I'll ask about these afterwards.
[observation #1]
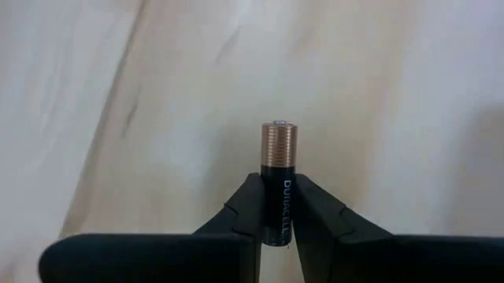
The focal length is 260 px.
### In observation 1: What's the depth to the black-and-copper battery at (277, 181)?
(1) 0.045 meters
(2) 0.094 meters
(2)

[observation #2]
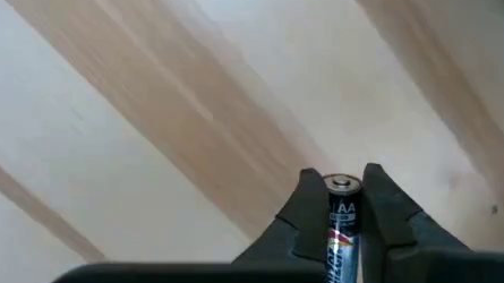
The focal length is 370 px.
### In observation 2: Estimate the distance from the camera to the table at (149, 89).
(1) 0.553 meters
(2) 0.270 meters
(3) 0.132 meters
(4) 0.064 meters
(3)

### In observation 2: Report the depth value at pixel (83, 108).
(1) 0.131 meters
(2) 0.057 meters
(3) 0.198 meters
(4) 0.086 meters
(1)

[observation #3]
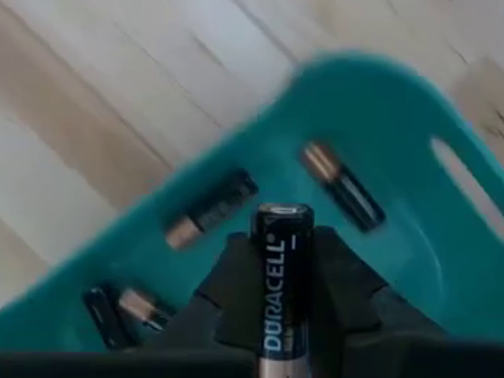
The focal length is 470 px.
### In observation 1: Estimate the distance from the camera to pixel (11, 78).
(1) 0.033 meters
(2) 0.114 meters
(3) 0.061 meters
(2)

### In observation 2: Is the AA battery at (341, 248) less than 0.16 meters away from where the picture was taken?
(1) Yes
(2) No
(1)

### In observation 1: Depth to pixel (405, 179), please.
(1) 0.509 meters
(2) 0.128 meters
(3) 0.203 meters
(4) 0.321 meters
(2)

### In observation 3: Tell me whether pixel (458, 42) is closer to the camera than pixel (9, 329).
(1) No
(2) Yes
(1)

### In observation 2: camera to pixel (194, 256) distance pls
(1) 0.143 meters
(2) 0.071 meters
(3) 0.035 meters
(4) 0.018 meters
(1)

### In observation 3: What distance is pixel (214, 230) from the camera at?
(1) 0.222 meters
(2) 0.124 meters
(1)

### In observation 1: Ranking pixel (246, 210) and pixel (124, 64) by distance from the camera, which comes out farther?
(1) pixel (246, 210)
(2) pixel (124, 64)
(2)

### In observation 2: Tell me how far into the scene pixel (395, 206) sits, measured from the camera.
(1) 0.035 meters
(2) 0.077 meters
(2)

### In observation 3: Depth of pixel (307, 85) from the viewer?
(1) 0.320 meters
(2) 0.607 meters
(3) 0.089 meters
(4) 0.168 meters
(4)

